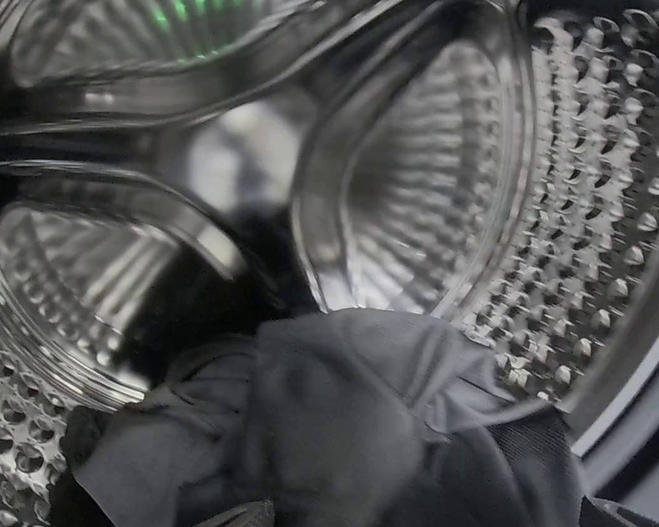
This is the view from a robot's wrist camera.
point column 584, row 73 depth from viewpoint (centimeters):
18.8
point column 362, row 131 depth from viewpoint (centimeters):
23.7
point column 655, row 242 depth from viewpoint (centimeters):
14.9
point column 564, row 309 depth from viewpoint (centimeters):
21.8
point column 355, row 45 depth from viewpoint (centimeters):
20.6
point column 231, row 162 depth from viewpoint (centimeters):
22.0
